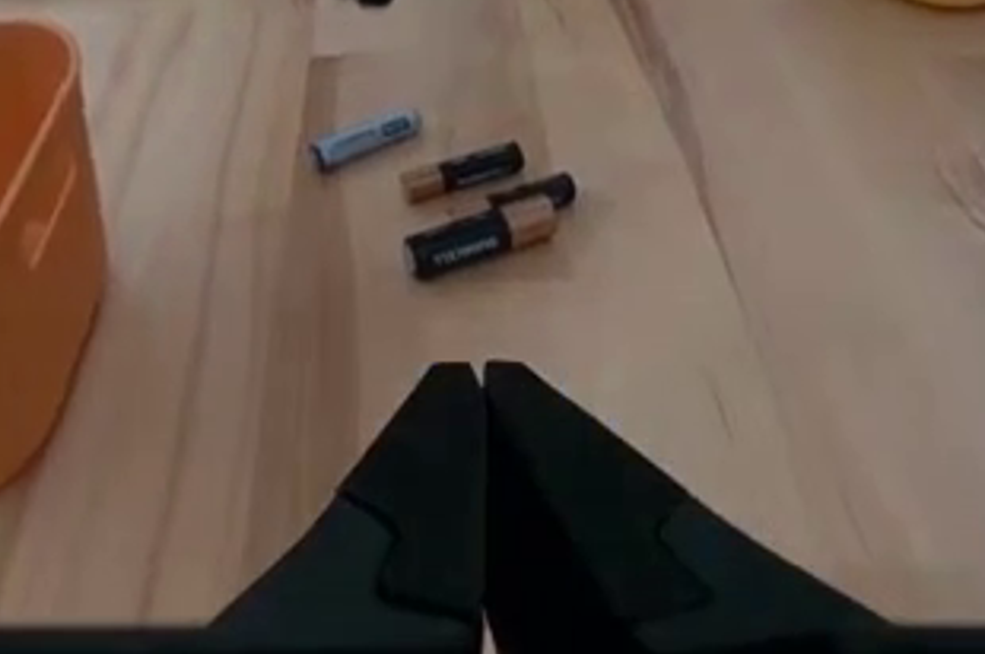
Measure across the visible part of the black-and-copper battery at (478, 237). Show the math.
True span: about 5.0 cm
Edges: (408, 261), (555, 212)
Apparent span = sqrt((555 - 408)^2 + (261 - 212)^2) = 155 px
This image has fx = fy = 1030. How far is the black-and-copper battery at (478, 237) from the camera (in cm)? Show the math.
Depth = focal length * true span / apparent span = 1030 * 5.0 / 155 = 33.2 cm
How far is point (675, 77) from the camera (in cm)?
39.5
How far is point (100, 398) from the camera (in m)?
0.302
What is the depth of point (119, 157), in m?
0.401
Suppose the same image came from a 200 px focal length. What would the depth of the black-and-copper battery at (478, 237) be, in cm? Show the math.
Depth = focal length * true span / apparent span = 200 * 5.0 / 155 = 6.5 cm
